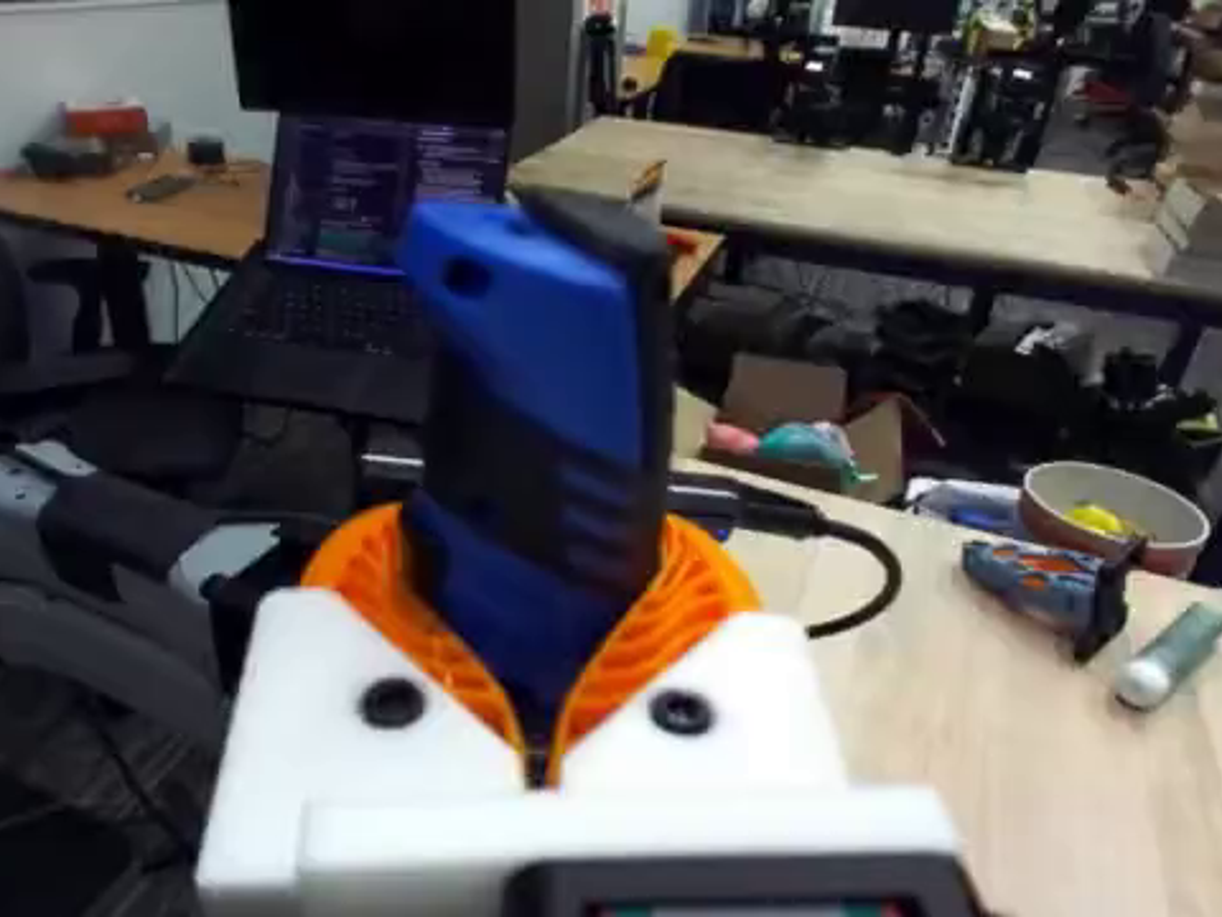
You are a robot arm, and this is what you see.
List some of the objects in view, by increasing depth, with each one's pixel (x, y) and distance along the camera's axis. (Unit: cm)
yellow object: [1090, 515], 87.0 cm
blue crumpled packet: [826, 444], 101.5 cm
black laptop: [322, 317], 112.0 cm
cardboard box: [765, 393], 121.2 cm
red box: [110, 118], 217.9 cm
black office chair: [701, 90], 403.6 cm

